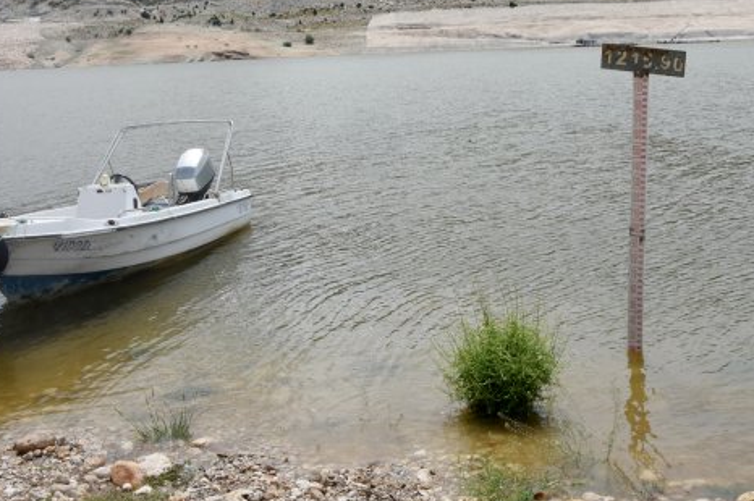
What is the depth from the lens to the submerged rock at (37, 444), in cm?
776.2
